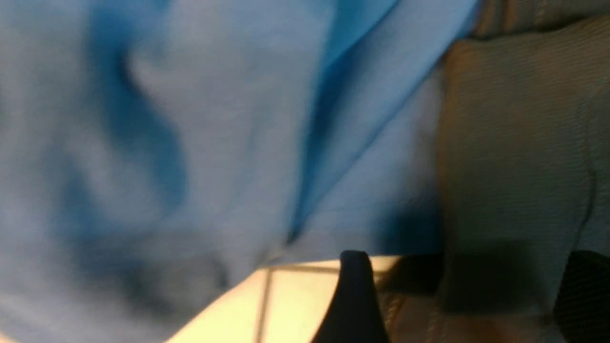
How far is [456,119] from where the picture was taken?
4.94 inches

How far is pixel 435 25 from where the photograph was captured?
0.112 m

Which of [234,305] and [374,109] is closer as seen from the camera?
[374,109]

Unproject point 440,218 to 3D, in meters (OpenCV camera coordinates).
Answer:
(0.043, 0.013, 0.137)

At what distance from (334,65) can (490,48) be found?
45 millimetres

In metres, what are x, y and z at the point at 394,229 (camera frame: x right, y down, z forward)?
(0.028, 0.017, 0.136)

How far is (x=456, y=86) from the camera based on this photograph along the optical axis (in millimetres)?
123

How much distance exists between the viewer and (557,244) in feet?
0.419

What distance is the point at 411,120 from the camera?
0.126m

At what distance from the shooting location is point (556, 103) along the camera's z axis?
0.121 m

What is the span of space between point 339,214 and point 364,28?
0.054 metres

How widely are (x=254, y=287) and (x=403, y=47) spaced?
0.085 meters

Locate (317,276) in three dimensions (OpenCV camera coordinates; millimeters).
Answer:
(4, 33, 142)

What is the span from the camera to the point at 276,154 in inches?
4.15

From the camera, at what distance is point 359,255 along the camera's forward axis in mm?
110

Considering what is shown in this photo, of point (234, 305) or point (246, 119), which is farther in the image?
point (234, 305)

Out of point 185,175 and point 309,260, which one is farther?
point 309,260

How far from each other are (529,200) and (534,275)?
0.91 inches

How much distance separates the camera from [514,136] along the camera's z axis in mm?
123

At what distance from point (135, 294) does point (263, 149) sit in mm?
48

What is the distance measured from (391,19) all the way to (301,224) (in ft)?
0.205
